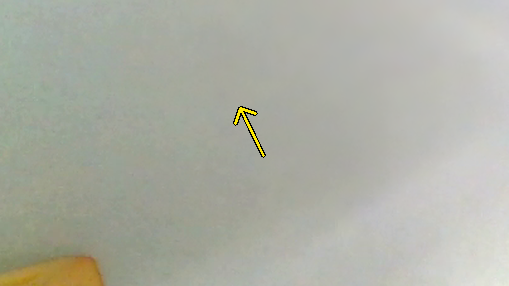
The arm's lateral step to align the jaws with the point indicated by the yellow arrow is 2 cm to the left.
